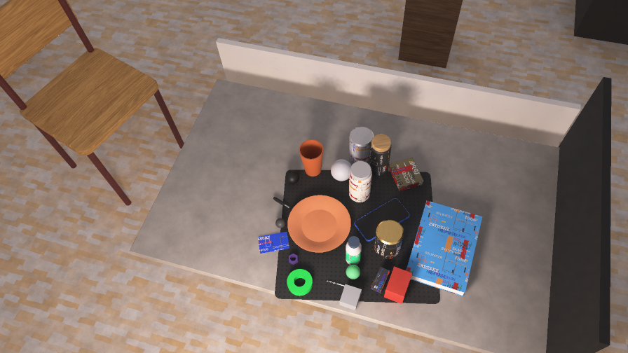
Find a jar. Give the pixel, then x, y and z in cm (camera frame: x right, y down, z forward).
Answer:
(380, 154), at (19.2, -6.4, 147.0)

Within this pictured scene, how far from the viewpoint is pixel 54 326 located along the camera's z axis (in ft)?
6.876

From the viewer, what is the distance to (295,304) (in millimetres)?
2094

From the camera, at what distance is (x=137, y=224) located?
7.612 ft

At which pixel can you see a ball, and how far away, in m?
[340, 169], 1.523 m

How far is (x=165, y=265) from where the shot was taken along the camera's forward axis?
7.249 feet

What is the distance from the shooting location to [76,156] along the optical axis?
2533 mm

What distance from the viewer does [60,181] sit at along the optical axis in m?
2.460

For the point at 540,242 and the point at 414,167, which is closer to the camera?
the point at 540,242

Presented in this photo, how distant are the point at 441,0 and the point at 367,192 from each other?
1293mm

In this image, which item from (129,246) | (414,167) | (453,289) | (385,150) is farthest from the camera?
(129,246)

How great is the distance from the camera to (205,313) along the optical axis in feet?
6.866

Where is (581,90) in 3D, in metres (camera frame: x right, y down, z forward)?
(1.363, -0.441, 2.589)

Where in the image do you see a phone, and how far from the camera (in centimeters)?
[379, 215], 149.9 centimeters

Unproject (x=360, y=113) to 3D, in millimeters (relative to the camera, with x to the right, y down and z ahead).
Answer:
(157, -211, 1707)

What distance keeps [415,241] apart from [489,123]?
556 mm

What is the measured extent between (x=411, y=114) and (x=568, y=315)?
0.849m

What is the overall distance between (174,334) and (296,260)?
0.901 meters

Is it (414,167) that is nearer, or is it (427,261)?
(427,261)

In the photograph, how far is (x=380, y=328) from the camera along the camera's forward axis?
202.6 centimetres
